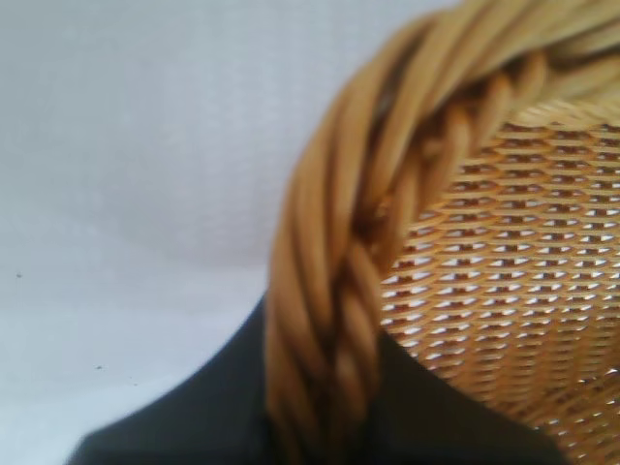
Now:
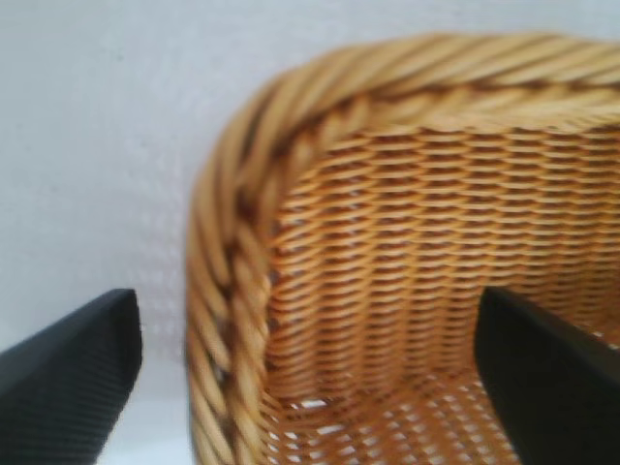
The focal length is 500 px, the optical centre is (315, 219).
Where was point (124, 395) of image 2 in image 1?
on the gripper
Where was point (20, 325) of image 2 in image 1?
[51, 295]
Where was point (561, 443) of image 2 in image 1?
on the gripper
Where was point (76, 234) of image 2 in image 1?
[100, 215]
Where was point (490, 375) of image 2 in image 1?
on the gripper
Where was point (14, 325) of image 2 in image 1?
[45, 294]
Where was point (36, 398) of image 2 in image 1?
on the gripper
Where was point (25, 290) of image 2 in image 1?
[56, 263]
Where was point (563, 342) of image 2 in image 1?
on the gripper
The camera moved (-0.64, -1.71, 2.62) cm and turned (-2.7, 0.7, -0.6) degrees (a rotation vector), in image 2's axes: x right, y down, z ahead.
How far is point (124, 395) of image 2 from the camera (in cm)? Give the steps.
Match in image 1: it moves with the camera, so can't triangulate
Depth: about 11.5 cm
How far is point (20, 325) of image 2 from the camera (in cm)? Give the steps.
Match in image 1: (51, 295)
Lens distortion: small
With the camera's turn undone = (51, 295) rotated by (2.7, -0.7, 0.6) degrees = (44, 269)
Parallax in y = 269 - 325 = -56 px
Pixels from centre = 269 - 219 = 50 px
Depth = (focal length * move down - pixels from centre * move ahead) / parallax = (500 * (-1.71) - 50 * 2.62) / (-56) = (-855 - 131) / (-56) = -986 / (-56) = 17.6 cm
